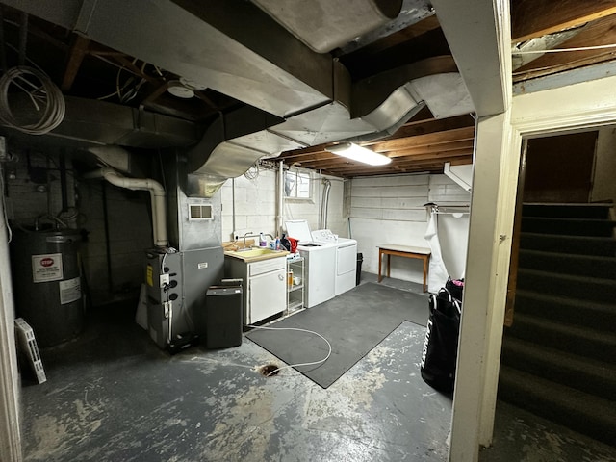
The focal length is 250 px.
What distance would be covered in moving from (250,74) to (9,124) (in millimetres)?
1509

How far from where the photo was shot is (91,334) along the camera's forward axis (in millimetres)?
2812

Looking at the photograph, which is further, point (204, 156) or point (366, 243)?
point (366, 243)

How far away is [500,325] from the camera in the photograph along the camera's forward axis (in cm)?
150

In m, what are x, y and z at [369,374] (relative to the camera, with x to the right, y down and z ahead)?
(0.56, 1.31, 2.29)

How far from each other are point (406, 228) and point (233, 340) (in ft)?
13.2

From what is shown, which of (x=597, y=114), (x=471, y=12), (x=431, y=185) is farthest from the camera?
(x=431, y=185)

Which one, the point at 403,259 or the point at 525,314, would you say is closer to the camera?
the point at 525,314

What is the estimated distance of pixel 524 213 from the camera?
10.8 ft

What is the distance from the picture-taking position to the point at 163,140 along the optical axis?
89.1 inches

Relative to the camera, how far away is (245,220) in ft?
12.9

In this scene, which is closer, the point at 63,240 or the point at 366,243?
the point at 63,240

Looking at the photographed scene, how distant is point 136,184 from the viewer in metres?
2.50

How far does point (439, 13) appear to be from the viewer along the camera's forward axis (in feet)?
1.83

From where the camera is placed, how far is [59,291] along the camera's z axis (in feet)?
8.31

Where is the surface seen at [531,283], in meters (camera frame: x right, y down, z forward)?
(2.13, 0.50, 2.39)

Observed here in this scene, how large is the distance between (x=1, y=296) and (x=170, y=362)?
5.85 ft

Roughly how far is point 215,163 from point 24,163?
2.28m

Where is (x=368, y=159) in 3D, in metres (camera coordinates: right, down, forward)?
(0.76, -0.91, 3.18)

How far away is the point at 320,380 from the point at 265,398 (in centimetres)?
49

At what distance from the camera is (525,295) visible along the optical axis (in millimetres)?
2307

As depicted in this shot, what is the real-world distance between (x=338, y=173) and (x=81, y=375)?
485 centimetres

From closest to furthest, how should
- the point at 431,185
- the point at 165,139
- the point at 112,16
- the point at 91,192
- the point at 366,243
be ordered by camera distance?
the point at 112,16
the point at 165,139
the point at 91,192
the point at 431,185
the point at 366,243
